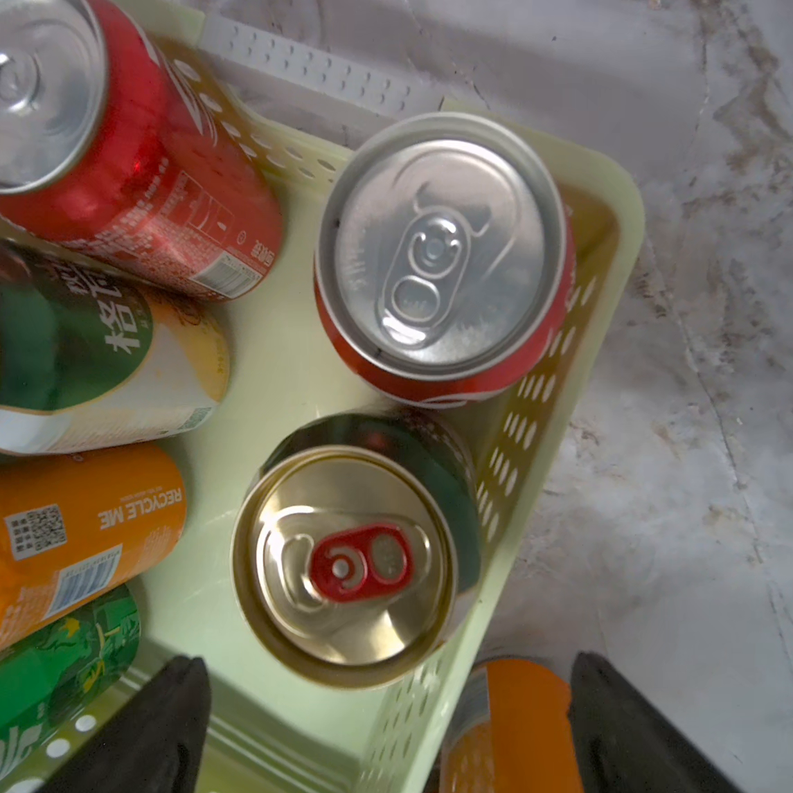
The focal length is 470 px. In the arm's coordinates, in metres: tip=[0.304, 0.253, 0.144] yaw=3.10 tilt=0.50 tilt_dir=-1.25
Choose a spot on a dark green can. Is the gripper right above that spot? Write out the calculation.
Dark green can: at (352, 562)
Spot straight below the gripper: (403, 646)
Gap right in the picture ≈ -0.012 m
Gap up in the picture ≈ 0.018 m
Picture right, in the arm's axes = (cos(yaw), sin(yaw)) = (cos(3.10), sin(3.10)) = (-0.999, 0.042)
Picture up, in the arm's axes = (-sin(yaw), cos(yaw)) = (-0.042, -0.999)
Move = gap right × picture right + gap up × picture up = -0.012 × (-0.999, 0.042) + 0.018 × (-0.042, -0.999) = (0.011, -0.018) m
Target = tip + move = (0.304, 0.253) + (0.011, -0.018) = (0.315, 0.235) m
Distance to move = √(0.011² + (-0.018)²) = 0.021 m
Lined up (within 0.02 m)? 0.021 ≥ 0.02, so no
